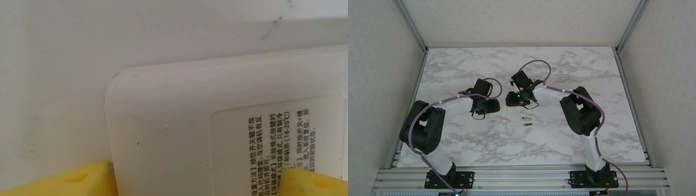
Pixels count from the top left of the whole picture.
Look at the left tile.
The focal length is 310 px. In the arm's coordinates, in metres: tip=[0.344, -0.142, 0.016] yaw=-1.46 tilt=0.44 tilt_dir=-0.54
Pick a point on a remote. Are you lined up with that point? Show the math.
Remote: at (262, 125)
Spot straight below the gripper: (201, 180)
Offset right in the picture ≈ 0.014 m
Offset up in the picture ≈ 0.020 m
Picture right, in the arm's axes = (cos(yaw), sin(yaw)) = (cos(-1.46), sin(-1.46)) = (0.111, -0.994)
Picture up, in the arm's axes = (-sin(yaw), cos(yaw)) = (0.994, 0.111)
Move = offset right × picture right + offset up × picture up = 0.014 × (0.111, -0.994) + 0.020 × (0.994, 0.111) = (0.021, -0.012) m
Goal = tip + move = (0.344, -0.142) + (0.021, -0.012) = (0.365, -0.154) m
Length of the move = √(0.021² + (-0.012)²) = 0.024 m
Lined up (within 0.02 m)? 0.024 ≥ 0.02, so no
